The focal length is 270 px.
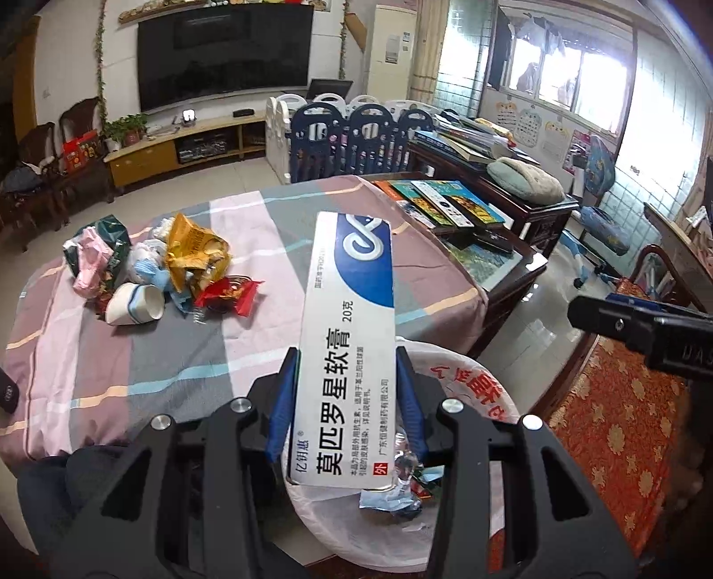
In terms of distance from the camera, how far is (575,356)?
72.6 centimetres

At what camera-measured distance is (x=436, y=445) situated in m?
0.064

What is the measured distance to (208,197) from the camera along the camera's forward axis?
65.12 inches

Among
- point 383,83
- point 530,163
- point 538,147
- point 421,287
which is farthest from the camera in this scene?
point 538,147

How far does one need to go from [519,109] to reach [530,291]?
3045 millimetres

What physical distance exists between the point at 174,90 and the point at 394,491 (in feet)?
9.673

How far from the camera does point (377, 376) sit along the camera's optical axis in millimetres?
103

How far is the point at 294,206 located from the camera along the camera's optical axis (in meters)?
0.606

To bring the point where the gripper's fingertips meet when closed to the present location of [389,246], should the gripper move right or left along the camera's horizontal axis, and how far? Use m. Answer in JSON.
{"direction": "right", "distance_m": 0.023}

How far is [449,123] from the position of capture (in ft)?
2.532

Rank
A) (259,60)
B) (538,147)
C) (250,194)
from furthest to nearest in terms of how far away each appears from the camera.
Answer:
1. (538,147)
2. (259,60)
3. (250,194)

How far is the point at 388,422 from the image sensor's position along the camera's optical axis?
94 mm

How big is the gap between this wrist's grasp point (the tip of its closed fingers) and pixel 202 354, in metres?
0.266

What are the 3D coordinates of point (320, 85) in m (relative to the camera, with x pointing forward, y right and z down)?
(2.196, -0.250, -2.004)

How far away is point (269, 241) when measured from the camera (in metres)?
0.498

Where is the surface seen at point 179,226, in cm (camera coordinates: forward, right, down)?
(35.6, -25.2, -9.0)

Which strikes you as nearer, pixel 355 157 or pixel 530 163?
pixel 530 163

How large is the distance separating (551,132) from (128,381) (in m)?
4.044

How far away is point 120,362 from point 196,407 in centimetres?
14.9

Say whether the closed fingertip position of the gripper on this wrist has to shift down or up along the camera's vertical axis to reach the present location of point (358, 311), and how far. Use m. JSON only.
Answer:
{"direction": "up", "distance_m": 0.024}

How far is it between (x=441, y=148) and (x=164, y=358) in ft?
3.007

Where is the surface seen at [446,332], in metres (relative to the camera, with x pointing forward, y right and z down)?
(0.400, 0.156, 0.072)

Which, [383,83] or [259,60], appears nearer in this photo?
[259,60]

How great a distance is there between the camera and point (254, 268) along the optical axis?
0.441 meters

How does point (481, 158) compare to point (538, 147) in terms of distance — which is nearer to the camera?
point (481, 158)

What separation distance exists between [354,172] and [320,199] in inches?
52.47

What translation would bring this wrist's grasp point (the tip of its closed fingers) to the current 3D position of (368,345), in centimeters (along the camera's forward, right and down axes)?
(-2.1, 1.0, -1.0)
